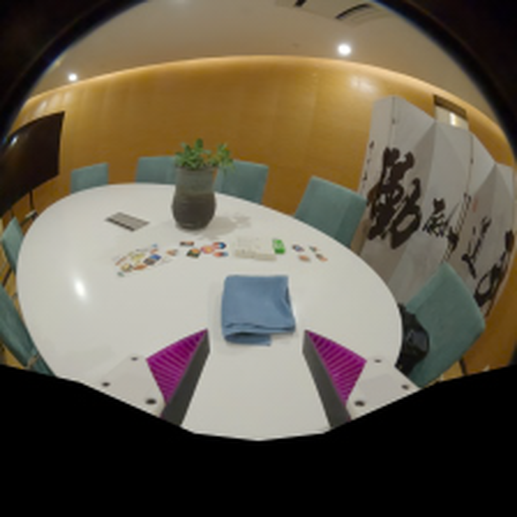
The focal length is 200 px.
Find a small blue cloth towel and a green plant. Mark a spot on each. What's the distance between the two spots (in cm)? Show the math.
Small blue cloth towel: at (257, 305), depth ≈ 50.8 cm
Green plant: at (197, 190), depth ≈ 77.5 cm
Gap across the image ≈ 47.2 cm
Depth gap = 77.5 − 50.8 = 26.7 cm
Total distance = √(gap across the image² + depth gap²) = √(47.2² + 26.7²) = 54.2 cm
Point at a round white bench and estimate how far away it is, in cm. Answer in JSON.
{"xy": [93, 289], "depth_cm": 46.1}
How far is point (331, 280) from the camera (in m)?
0.71
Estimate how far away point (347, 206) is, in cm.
127.2
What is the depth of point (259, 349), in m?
0.43
